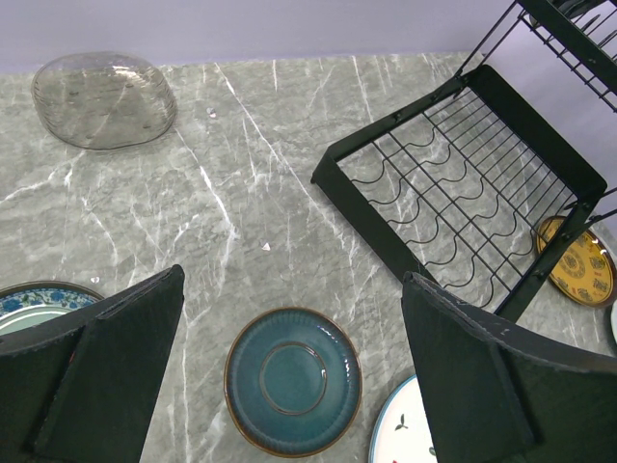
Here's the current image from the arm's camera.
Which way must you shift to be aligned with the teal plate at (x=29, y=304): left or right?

left

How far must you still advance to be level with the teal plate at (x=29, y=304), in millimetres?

78 millimetres

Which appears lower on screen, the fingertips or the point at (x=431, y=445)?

the point at (x=431, y=445)

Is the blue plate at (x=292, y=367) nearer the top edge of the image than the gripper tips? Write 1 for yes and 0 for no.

0

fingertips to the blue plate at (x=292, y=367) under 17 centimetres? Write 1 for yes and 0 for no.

0

